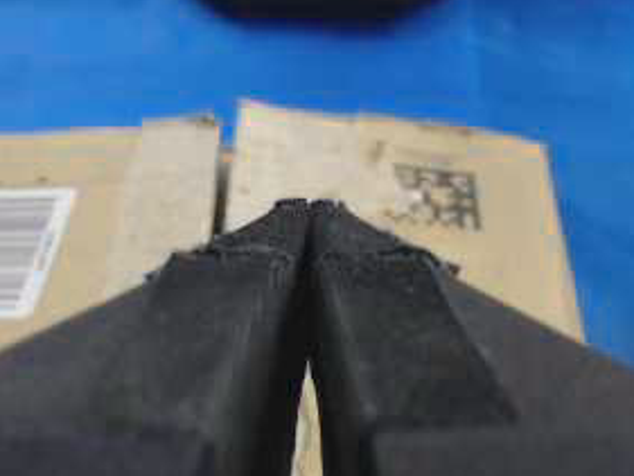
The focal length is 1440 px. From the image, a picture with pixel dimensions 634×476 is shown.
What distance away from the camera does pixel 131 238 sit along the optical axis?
0.424 metres

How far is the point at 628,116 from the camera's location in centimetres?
69.0

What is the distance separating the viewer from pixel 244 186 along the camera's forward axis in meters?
0.434

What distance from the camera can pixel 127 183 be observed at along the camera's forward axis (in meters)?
0.447

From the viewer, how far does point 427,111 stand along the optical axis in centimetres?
68.1
